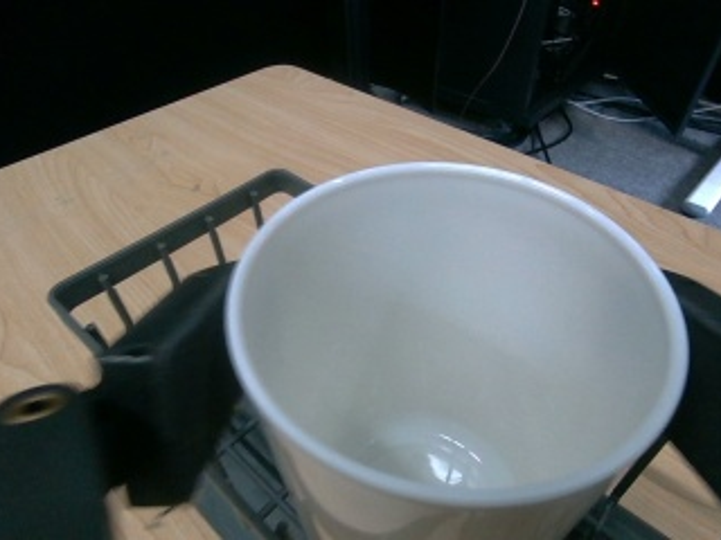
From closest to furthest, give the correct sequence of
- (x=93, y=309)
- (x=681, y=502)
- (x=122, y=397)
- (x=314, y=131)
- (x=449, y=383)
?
1. (x=122, y=397)
2. (x=449, y=383)
3. (x=681, y=502)
4. (x=93, y=309)
5. (x=314, y=131)

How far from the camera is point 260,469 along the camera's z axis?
18.9cm

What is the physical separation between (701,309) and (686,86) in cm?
155.6

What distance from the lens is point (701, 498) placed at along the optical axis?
0.194m

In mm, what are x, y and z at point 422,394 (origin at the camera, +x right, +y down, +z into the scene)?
(18, 37, 142)

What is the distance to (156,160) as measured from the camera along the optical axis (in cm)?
39.8

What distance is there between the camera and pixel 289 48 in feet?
4.128

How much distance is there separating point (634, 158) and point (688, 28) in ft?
1.225

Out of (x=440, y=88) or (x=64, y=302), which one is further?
(x=440, y=88)

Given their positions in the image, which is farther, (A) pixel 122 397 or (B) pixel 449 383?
(B) pixel 449 383

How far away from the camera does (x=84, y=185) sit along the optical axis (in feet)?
1.233

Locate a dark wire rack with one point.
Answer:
[149,257]

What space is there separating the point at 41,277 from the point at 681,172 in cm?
163.3

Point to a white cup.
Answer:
(458, 338)

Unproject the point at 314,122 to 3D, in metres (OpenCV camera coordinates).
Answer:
(-0.041, -0.131, 0.437)

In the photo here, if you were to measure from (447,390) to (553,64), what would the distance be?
166.5cm

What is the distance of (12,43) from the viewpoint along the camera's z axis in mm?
774

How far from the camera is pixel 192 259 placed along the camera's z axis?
0.310 m

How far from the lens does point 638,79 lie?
5.038ft
